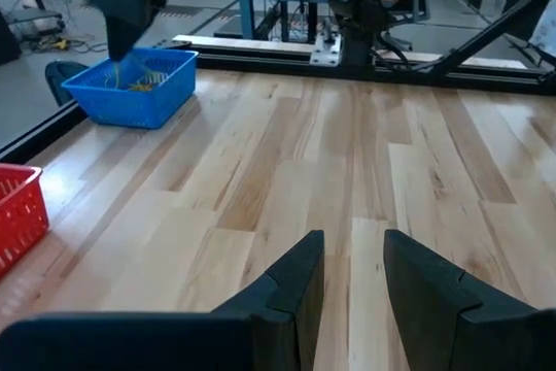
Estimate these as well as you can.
[request] Is the blue basket located at (120, 107) lost if only the right half of the frame is kept?
[reply] yes
[request] If the blue basket located at (120, 107) is the target, which direction of camera turn would correct the aim, right or left?
[reply] left
